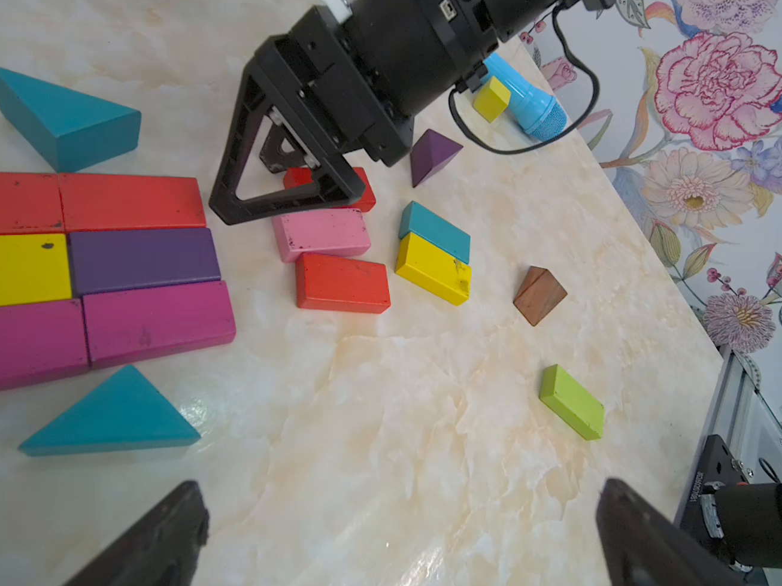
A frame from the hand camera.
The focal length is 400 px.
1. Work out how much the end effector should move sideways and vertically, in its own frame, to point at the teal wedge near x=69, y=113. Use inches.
left by 6.2, then up by 2.6
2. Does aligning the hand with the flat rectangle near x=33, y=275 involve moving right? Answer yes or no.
No.
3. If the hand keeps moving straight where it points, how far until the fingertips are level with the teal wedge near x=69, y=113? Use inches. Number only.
5.5
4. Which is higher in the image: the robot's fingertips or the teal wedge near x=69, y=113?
The teal wedge near x=69, y=113.
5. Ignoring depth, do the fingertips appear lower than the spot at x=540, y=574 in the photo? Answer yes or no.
No.
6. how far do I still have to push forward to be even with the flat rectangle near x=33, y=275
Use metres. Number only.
0.089
